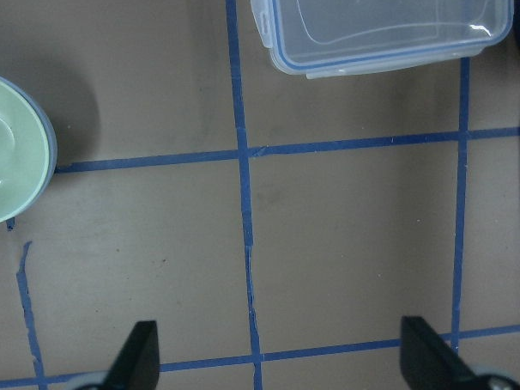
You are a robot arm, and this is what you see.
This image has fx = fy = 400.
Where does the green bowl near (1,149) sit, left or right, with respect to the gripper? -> left
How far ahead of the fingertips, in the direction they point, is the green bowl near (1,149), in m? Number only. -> 0.239
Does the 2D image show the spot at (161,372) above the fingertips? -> no
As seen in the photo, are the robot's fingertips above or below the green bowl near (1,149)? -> below
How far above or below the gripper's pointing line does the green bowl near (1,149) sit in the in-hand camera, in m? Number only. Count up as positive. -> 0.066
